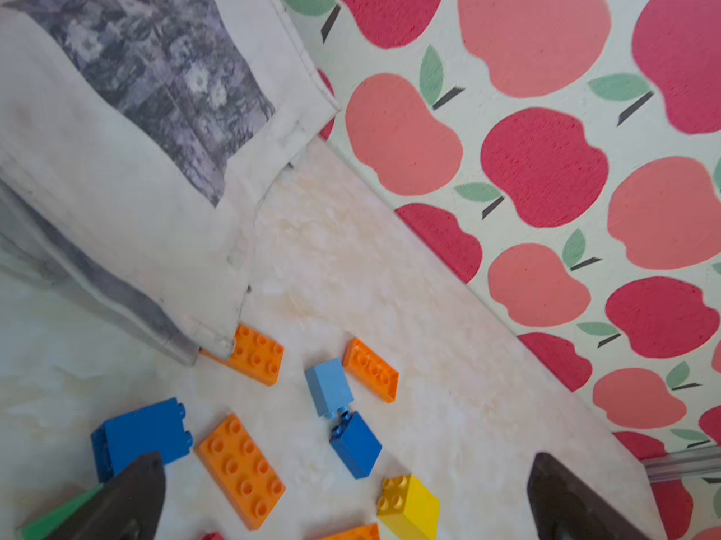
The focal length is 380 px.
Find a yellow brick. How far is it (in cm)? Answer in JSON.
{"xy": [410, 506], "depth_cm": 30.6}
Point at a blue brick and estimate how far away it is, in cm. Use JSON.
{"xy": [354, 443], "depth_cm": 31.8}
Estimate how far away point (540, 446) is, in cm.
54.8
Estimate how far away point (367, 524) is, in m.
0.31
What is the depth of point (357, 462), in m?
0.31
